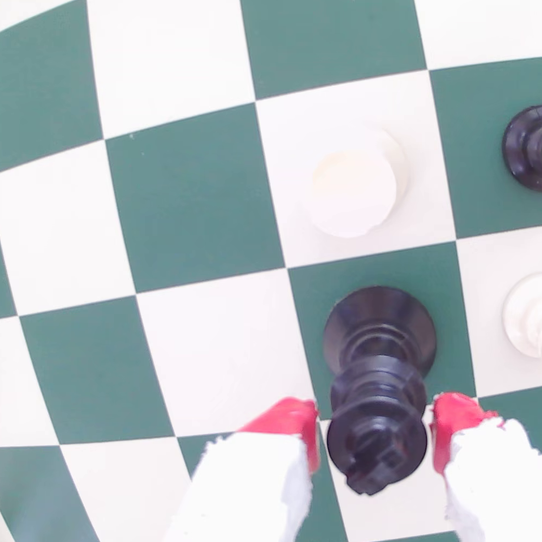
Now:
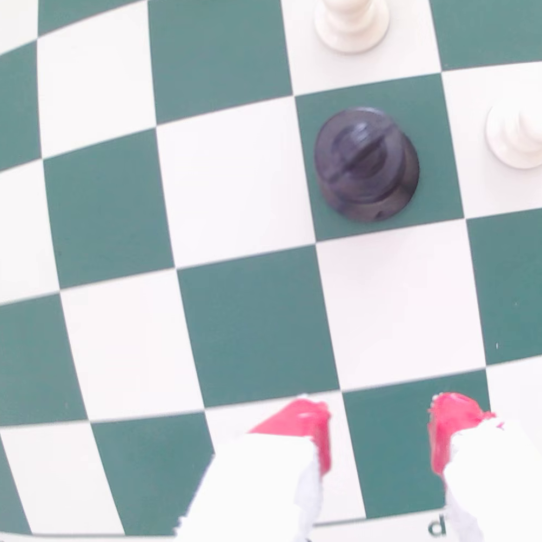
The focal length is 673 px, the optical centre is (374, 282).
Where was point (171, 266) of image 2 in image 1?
[343, 540]
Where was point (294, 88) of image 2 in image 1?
[478, 386]
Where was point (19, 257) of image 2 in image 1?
[161, 519]
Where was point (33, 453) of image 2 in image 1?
out of view
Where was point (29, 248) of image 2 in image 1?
[174, 514]
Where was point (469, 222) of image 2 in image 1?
out of view
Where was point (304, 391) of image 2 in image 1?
out of view
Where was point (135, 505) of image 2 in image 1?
out of view
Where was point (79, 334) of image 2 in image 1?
out of view
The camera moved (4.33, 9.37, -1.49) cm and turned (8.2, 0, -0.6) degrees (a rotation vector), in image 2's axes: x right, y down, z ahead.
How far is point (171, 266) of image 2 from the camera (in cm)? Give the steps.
Match in image 1: (343, 540)
Lens distortion: too large to triangulate
Depth by eye ≈ 16.5 cm
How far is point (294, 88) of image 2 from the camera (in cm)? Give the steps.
Match in image 1: (478, 386)
Lens distortion: too large to triangulate
Depth by eye ≈ 16.0 cm
